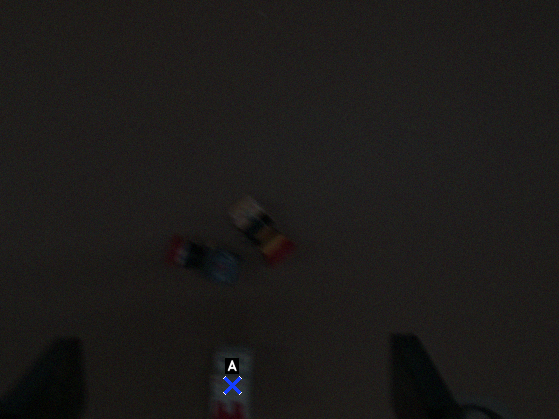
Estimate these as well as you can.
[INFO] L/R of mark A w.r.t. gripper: left
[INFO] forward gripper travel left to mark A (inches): 13.3
